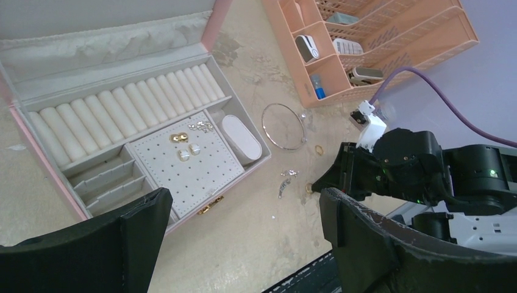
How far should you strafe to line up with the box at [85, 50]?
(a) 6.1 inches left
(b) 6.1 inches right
(a)
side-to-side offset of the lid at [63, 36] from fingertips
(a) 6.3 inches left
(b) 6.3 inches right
(a)
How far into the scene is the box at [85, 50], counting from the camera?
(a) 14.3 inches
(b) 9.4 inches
(b)
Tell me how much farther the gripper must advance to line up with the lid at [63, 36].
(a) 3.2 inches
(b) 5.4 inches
(b)
